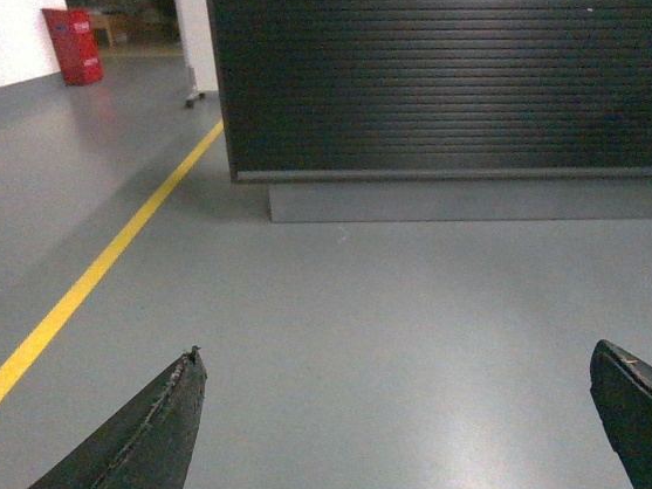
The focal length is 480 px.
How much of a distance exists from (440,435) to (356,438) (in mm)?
136

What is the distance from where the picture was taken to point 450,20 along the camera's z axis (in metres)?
1.162

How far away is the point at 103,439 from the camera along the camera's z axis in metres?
0.075

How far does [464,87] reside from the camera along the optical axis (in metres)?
1.231

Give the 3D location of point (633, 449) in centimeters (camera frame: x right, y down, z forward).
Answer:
(5.6, 3.8, 8.1)

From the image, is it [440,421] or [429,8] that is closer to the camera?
[440,421]

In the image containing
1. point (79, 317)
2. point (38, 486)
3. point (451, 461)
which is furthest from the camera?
point (79, 317)

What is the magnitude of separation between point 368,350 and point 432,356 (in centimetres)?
12.4

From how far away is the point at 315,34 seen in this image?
1195 millimetres

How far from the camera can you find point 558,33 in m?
1.158

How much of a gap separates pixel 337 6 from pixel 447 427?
0.985m

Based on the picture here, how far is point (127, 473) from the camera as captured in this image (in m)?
0.072

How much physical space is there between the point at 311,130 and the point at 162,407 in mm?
1263

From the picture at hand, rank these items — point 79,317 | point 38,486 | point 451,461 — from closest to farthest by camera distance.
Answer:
point 38,486 < point 451,461 < point 79,317

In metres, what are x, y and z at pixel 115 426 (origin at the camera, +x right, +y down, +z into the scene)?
(-0.034, 0.030, 0.078)

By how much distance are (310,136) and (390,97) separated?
236mm

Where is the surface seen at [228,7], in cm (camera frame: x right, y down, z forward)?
(-23.3, -57.3, 117.8)

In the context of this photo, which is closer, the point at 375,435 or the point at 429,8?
the point at 375,435

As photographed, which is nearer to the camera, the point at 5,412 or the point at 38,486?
the point at 38,486

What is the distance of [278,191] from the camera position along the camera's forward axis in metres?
1.439

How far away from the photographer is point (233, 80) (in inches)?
49.54

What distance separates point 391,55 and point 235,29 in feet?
1.284

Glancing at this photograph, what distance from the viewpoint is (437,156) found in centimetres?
131.6
